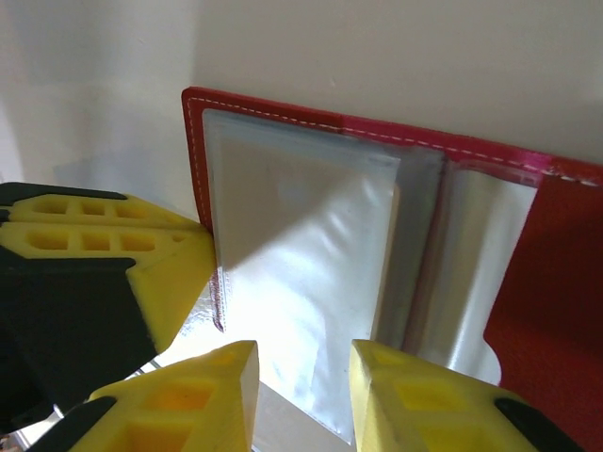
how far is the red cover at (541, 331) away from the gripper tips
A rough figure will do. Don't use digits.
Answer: fifty-three millimetres
